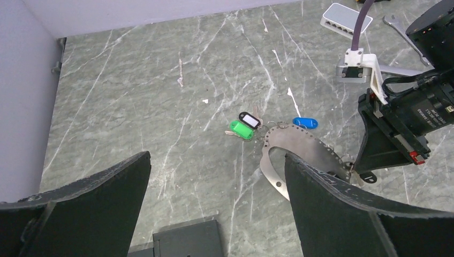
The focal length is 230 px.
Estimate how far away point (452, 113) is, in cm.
25.2
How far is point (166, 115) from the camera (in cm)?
47.2
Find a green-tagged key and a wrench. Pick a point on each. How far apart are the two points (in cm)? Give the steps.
Green-tagged key: pixel (239, 128), depth ≈ 44.5 cm
Wrench: pixel (391, 21), depth ≈ 57.1 cm
Difference in the image plane ≈ 47.3 cm
Depth difference = 57.1 - 44.5 = 12.6 cm
Total distance = sqrt(difference in the image plane^2 + depth difference^2) = sqrt(47.3^2 + 12.6^2) = 48.9 cm
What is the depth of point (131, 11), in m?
0.572
